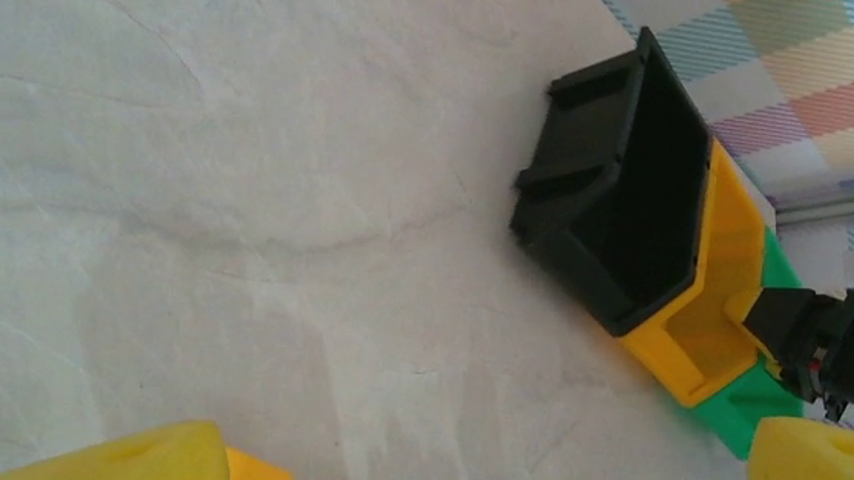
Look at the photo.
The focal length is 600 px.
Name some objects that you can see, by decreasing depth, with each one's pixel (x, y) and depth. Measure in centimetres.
1. yellow plastic bin: [690, 345]; 50.2 cm
2. black plastic bin: [607, 181]; 35.3 cm

